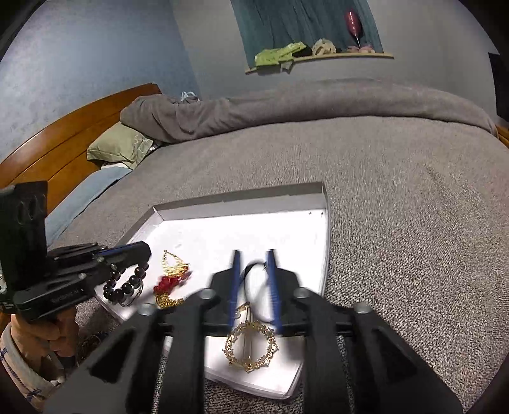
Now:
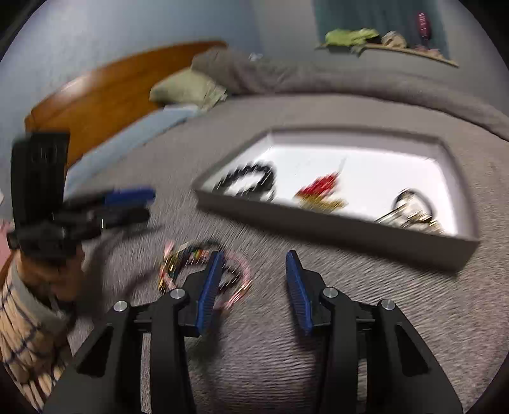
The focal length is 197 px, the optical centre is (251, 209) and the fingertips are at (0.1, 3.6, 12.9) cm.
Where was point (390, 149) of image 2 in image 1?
[265, 210]
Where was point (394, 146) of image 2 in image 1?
[269, 205]
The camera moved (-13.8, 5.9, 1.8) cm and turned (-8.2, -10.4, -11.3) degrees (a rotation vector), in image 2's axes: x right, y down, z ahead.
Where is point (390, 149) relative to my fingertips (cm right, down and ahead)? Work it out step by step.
In image 1: (265, 210)
Lens distortion: too large to triangulate
Depth by eye: about 21.9 cm
Right of the camera: about 19.8 cm
Down from the camera: about -8.5 cm
Offset = (right, down, depth) - fingertips = (19.8, -8.5, 21.9) - (0.1, 3.6, 12.9) = (19.7, -12.1, 9.0) cm
Is that point where the fingertips would close? no
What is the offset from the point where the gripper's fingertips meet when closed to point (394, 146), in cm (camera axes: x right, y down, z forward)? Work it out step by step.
In image 1: (269, 205)
Lens distortion: too large to triangulate
Depth by eye: about 21.2 cm
Right of the camera: about 20.1 cm
Down from the camera: about -8.9 cm
Offset = (right, down, depth) - fingertips = (20.1, -8.9, 21.2) - (0.1, 3.6, 12.9) = (20.0, -12.5, 8.3) cm
Is that point where the fingertips would close? no
